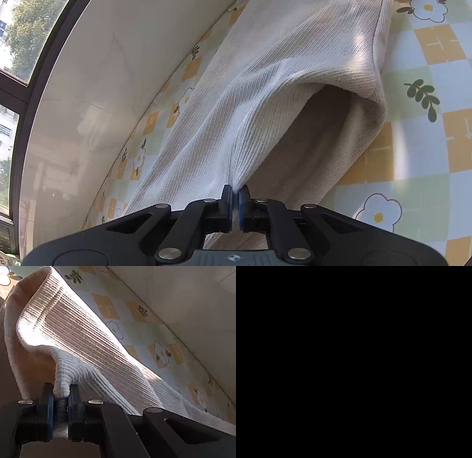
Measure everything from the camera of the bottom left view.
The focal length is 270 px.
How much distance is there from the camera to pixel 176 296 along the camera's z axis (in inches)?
22.76

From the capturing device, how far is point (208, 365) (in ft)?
2.338

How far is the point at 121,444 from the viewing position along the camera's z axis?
0.077 metres

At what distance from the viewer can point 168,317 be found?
24.30 inches

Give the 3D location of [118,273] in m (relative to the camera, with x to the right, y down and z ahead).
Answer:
(0.006, -0.186, 0.551)

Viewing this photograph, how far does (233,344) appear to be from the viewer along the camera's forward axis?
66.0 centimetres

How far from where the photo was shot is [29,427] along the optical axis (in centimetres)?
9.4

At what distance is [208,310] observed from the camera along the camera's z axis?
598 millimetres

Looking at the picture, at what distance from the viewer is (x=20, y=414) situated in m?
0.094

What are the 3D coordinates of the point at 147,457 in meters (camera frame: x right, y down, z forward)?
(0.009, 0.026, 0.071)

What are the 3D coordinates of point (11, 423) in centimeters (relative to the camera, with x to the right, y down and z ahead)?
(-3.4, 2.1, 8.3)

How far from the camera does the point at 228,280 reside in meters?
0.543
